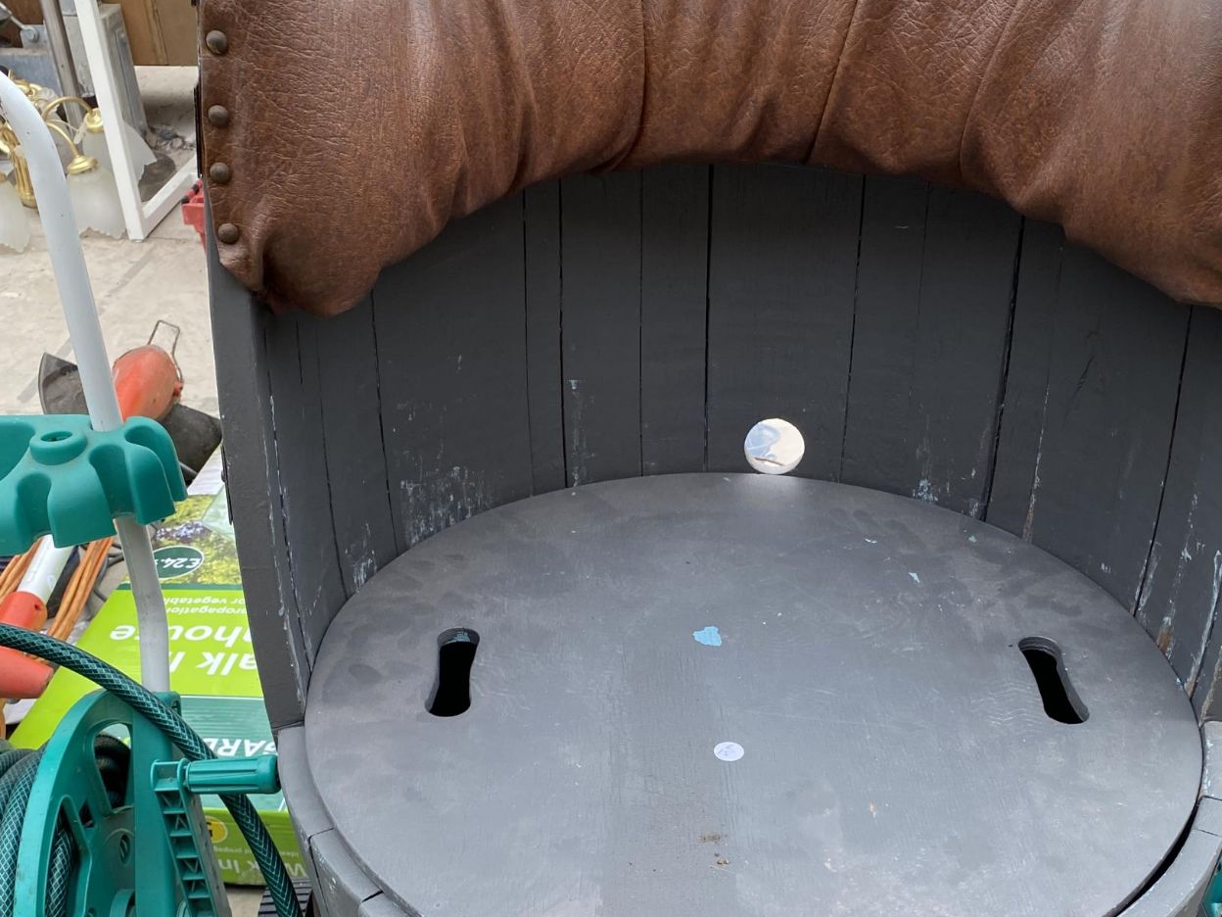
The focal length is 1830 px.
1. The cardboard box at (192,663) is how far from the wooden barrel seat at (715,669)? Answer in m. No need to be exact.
It comes to 0.54 m.
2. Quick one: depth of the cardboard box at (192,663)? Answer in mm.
The camera is 1442 mm from the cardboard box at (192,663).
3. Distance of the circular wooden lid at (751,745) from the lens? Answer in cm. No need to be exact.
Estimated at 102 cm.
